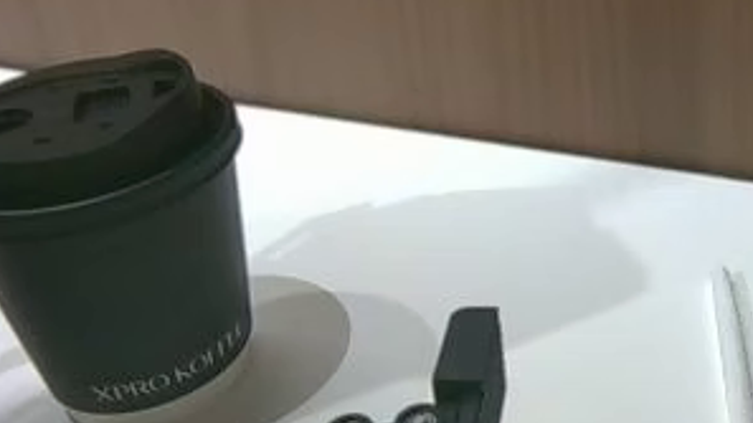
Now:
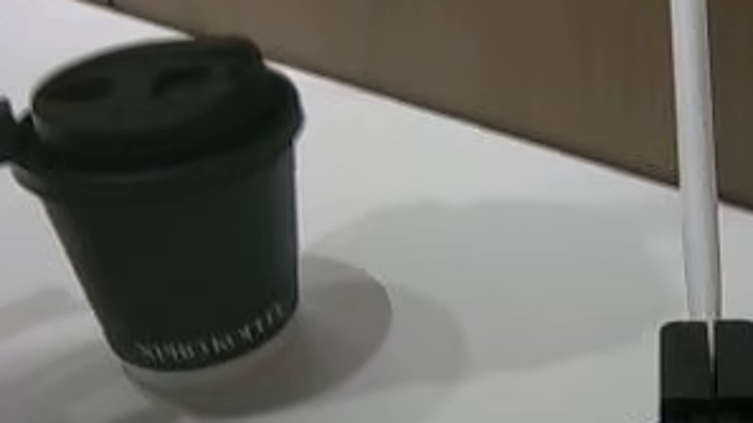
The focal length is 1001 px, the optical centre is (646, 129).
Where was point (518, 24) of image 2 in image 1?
[418, 19]
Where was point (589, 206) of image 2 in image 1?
[527, 187]
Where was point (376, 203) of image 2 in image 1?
[307, 215]
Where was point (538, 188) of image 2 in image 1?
[472, 177]
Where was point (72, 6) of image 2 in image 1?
out of view
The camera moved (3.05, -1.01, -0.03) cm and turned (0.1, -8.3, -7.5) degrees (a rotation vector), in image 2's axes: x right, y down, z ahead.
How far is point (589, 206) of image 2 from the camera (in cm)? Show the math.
In image 1: (527, 187)
Lens distortion: small
Without the rotation = (527, 187) rotated by (-0.1, 8.3, 7.5) degrees = (666, 182)
Disparity in x = 666 - 589 = 77 px
Pixels from centre = 666 - 646 = 20 px
Depth = (focal length * move right - pixels from centre * move ahead) / disparity = (1001 * 3.05 - 20 * (-0.03)) / 77 = (3053.05 - (-0.6)) / 77 = 3053.65 / 77 = 39.7 cm
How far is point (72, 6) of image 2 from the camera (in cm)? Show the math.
In image 1: out of view, so can't triangulate
Depth ≈ 58.6 cm
